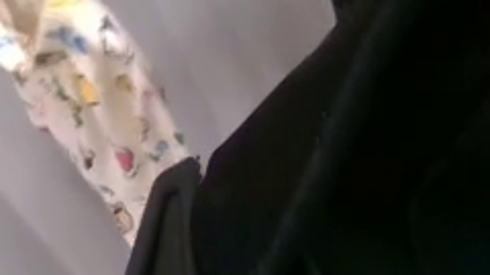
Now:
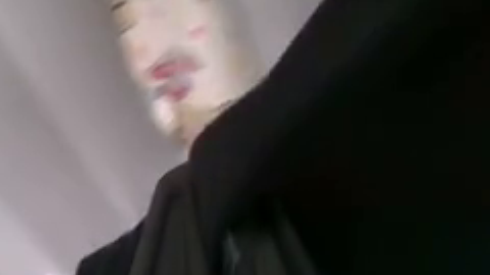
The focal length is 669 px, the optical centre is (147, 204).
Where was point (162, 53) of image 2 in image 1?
hidden
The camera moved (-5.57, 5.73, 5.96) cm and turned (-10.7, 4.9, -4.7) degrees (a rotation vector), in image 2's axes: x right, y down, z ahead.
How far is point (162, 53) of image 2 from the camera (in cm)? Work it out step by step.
Same point in image 1: hidden, so can't triangulate
Estimated depth ~ 65.2 cm
